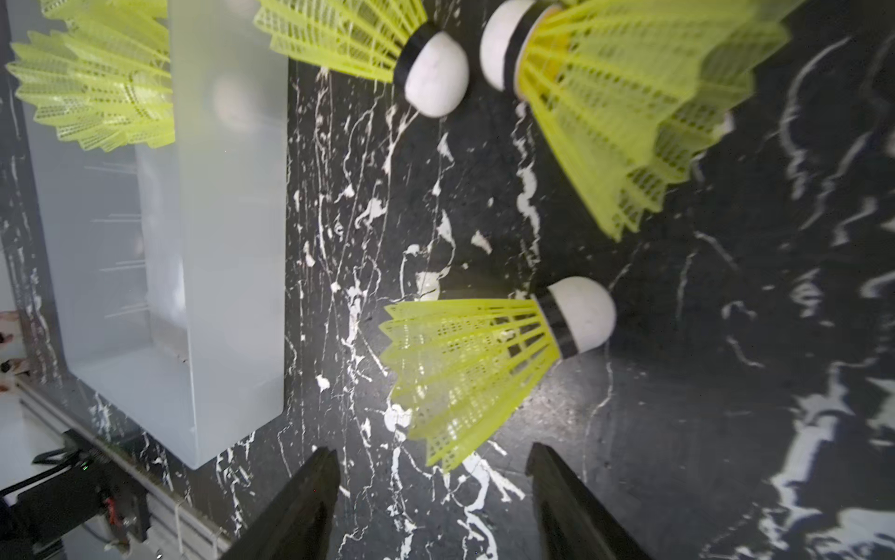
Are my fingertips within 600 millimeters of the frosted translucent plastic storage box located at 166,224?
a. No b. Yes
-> b
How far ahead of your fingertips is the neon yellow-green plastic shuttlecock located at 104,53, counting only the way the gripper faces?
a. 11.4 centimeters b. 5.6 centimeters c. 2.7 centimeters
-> a
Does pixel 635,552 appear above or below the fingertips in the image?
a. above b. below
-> b
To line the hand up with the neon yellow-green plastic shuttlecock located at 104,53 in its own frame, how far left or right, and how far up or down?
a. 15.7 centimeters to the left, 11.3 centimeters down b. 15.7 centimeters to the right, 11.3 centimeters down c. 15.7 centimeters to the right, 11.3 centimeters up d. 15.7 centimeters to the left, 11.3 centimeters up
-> d
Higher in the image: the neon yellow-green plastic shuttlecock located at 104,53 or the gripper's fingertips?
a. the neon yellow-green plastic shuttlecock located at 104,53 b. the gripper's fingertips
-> a
